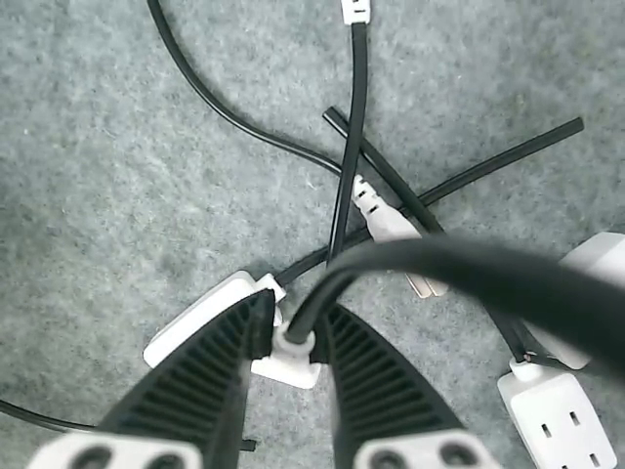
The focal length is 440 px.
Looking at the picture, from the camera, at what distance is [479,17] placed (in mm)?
162

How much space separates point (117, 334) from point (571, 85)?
210 millimetres

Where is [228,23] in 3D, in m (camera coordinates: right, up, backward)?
(-0.035, 0.078, -0.163)

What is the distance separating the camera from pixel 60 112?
0.170m

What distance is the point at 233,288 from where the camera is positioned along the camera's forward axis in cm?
17.1

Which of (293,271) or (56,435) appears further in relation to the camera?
(56,435)

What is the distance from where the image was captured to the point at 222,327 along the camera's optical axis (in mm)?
109

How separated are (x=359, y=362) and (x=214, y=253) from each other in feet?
0.329

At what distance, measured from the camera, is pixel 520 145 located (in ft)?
0.563

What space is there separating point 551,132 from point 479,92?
3.2cm

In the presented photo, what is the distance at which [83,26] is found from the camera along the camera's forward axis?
0.536 feet

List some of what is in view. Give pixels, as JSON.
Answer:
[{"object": "white plug", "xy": [285, 361]}]

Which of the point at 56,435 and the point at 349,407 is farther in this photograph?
the point at 56,435

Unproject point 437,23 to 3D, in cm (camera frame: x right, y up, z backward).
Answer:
(4.2, 7.7, -16.2)

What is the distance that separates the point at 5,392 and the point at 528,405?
0.228m

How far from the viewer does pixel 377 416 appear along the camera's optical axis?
0.282 ft

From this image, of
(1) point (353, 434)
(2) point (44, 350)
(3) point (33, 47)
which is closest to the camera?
(1) point (353, 434)

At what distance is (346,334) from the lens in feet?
0.364
